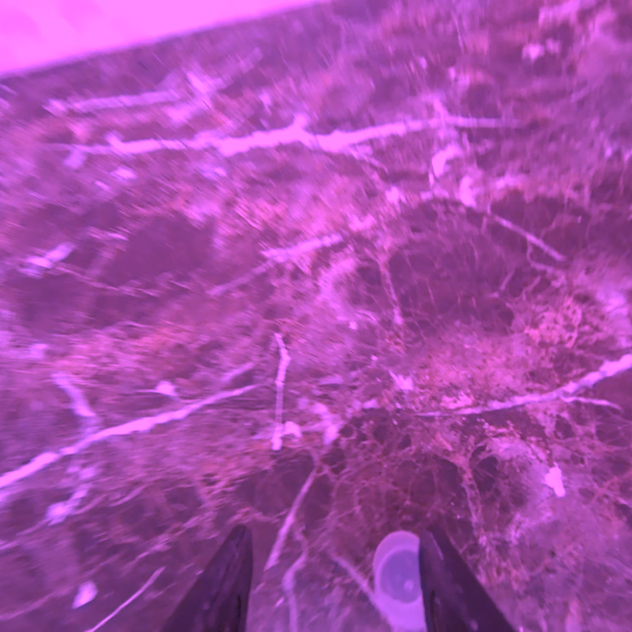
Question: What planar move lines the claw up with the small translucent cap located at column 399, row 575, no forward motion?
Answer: Right 30 millimetres, then down 73 millimetres

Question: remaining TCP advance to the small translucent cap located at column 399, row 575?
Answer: 27 millimetres

